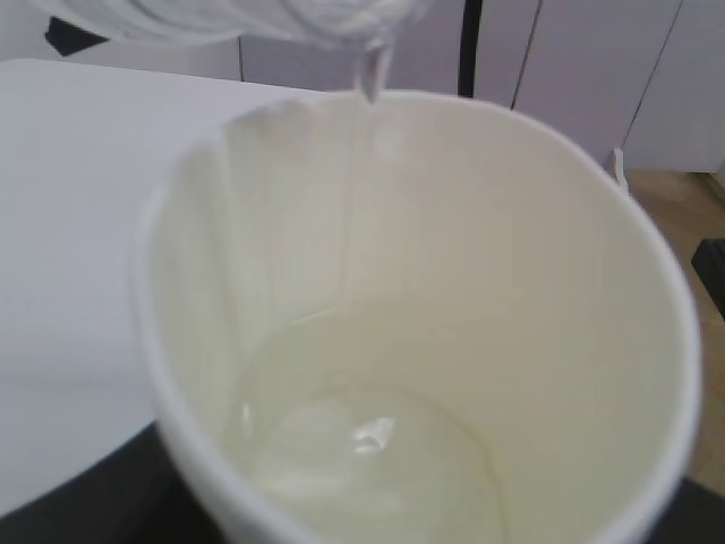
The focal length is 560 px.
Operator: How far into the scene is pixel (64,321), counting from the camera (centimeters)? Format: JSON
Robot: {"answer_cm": 36}
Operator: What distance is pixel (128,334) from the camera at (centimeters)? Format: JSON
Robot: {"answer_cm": 35}
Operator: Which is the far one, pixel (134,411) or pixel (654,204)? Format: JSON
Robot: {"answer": "pixel (654,204)"}
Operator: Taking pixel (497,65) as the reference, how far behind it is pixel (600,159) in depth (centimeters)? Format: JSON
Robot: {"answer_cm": 30}
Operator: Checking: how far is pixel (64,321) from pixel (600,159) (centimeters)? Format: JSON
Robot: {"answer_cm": 189}
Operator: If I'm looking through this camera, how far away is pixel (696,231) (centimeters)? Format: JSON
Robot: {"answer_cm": 182}
